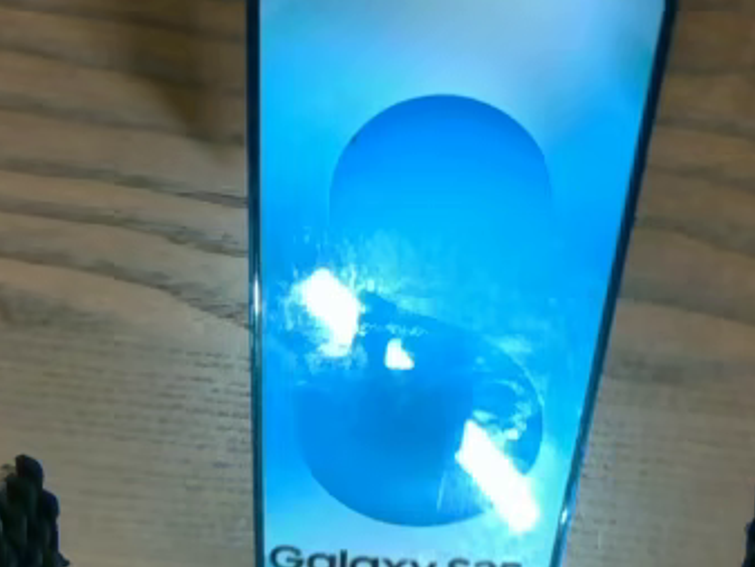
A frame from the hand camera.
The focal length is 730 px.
Prompt: how far should the hand go to the side and up or down to be in front of the phone at (458, 50)
Measure in inches.
Response: 0.4 inches to the right and 2.0 inches up should do it.

Prompt: Approach-axis distance from fingertips to the phone at (458, 50), please. Measure in inches.
Response: The phone at (458, 50) is 2.5 inches ahead.

